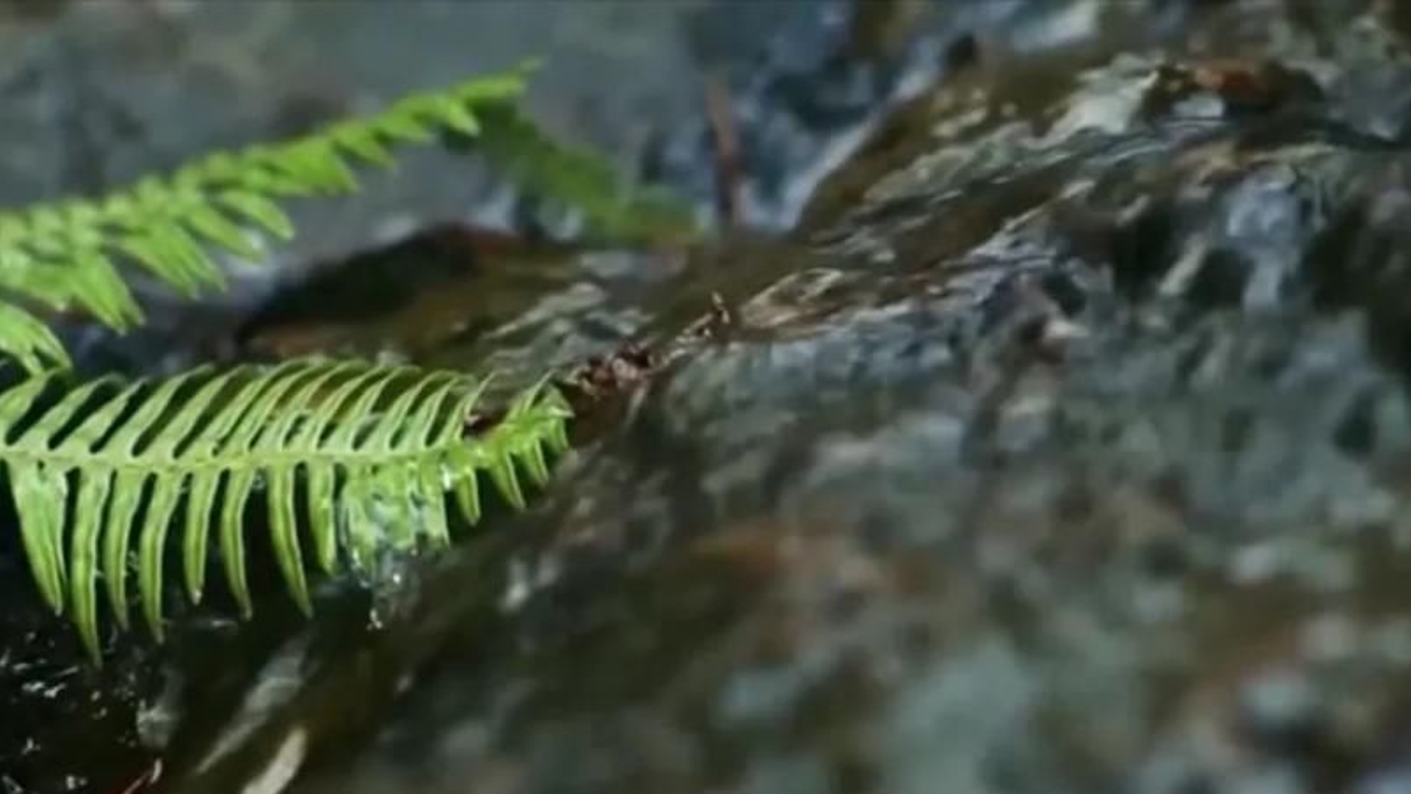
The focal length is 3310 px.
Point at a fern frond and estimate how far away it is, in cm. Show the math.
Pixel: (575, 177)
Edge pixels: (480, 129), (692, 235)
Size in pixels = √((692 - 480)² + (235 - 129)²) = 237 px
Real size ≈ 6.5 cm
Depth = focal length · real size / size in pixels = 3310 · 6.5 / 237 = 90.8 cm
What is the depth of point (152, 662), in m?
0.697
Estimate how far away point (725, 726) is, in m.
0.566
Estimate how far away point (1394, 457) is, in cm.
58.6
